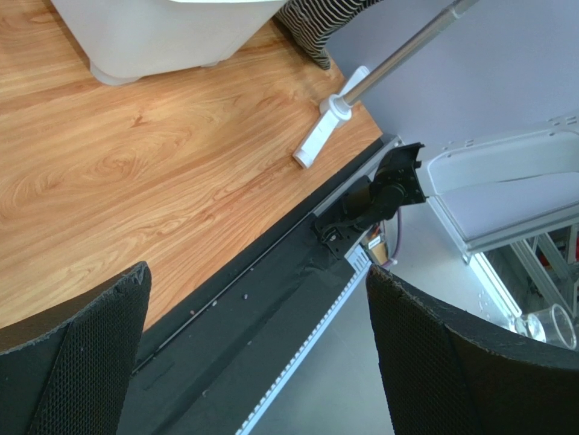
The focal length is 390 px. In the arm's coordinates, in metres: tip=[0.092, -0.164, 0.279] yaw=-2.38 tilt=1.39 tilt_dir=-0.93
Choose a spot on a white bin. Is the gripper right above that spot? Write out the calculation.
White bin: at (157, 36)
Spot straight below the gripper: (85, 356)
Error right in the image ≈ -0.016 m, ignoring height (the point only appears right of the landing spot because of the viewpoint)
Error up in the image ≈ 0.302 m
Image right, in the arm's axes = (cos(yaw), sin(yaw)) = (cos(-2.38), sin(-2.38)) = (-0.724, -0.690)
Image up, in the arm's axes = (-sin(yaw), cos(yaw)) = (0.690, -0.724)
Move = error right · image right + error up · image up = -0.016 · (-0.724, -0.690) + 0.302 · (0.690, -0.724) = (0.220, -0.208) m
Target = tip + move = (0.092, -0.164) + (0.220, -0.208) = (0.312, -0.372) m
Distance to move = √(0.220² + (-0.208)²) = 0.303 m
Lined up (within 0.02 m)? 0.303 ≥ 0.02, so no
